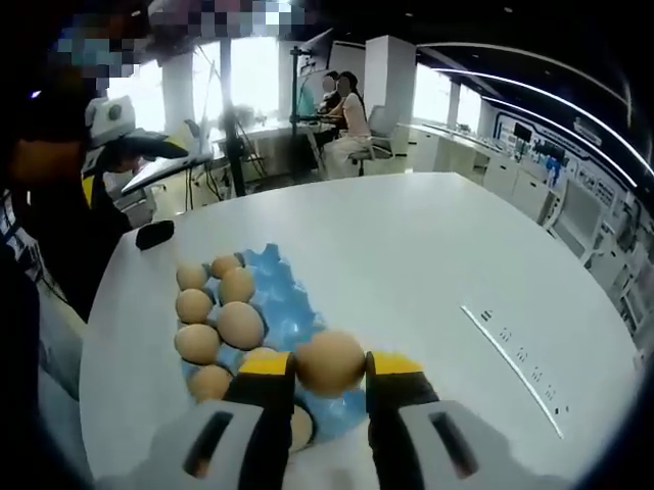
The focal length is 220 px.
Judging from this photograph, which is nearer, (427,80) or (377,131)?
(377,131)

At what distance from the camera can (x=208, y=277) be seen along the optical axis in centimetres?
22.6

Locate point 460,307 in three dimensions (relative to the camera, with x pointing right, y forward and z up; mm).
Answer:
(173, 241, -75)

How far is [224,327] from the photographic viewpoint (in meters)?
0.16

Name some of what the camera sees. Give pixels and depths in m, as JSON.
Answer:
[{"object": "white desk", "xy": [428, 265], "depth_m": 0.304}, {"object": "blue egg tray", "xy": [297, 307], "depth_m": 0.213}]

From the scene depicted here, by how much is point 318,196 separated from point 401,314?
1.090 ft

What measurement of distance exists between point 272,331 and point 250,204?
0.34 meters

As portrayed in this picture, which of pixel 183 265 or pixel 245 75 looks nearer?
pixel 183 265

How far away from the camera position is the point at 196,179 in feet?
8.45

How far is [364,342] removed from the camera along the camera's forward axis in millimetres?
209

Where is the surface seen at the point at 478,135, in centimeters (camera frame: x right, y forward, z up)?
(416.7, 428.6, 325.1)

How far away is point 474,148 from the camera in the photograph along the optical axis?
2017mm

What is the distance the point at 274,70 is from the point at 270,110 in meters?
0.84

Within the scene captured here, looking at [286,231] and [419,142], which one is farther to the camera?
[419,142]

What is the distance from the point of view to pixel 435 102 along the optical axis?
3906mm

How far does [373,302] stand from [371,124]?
2.21 metres

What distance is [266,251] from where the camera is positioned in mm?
282

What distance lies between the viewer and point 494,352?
0.598 ft
